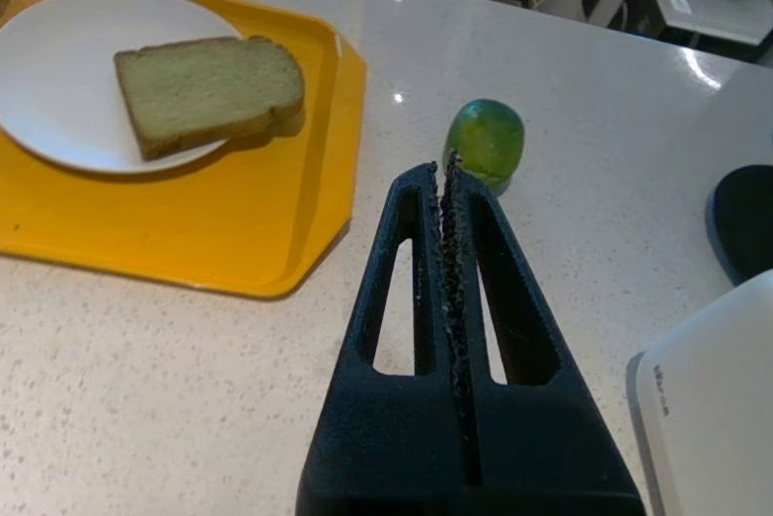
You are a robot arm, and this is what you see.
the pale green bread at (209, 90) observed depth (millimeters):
477
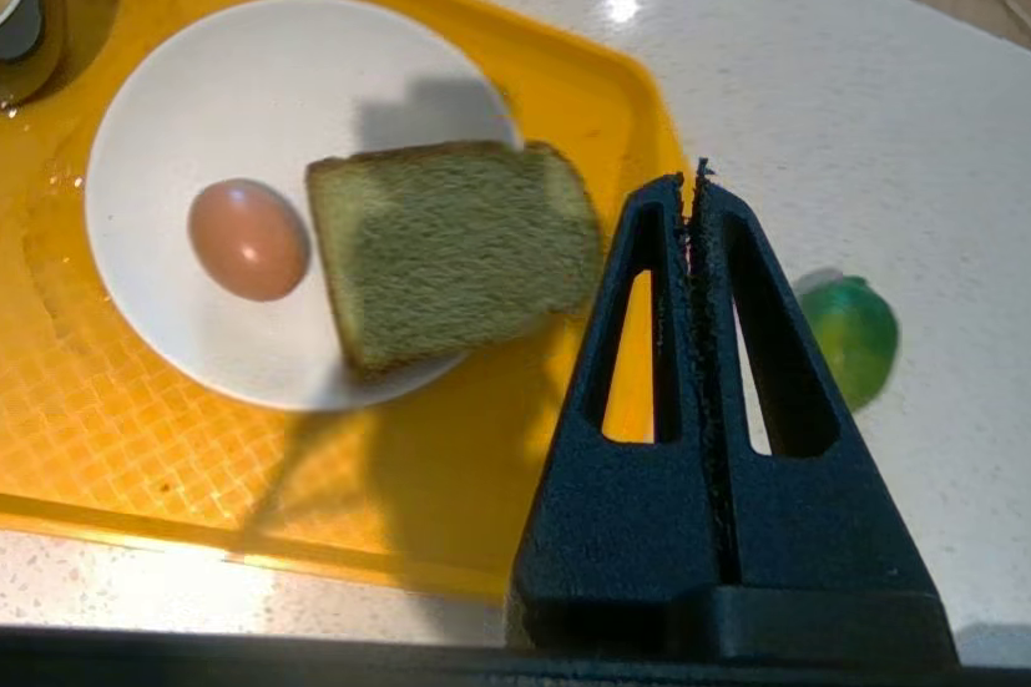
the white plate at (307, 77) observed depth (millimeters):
395
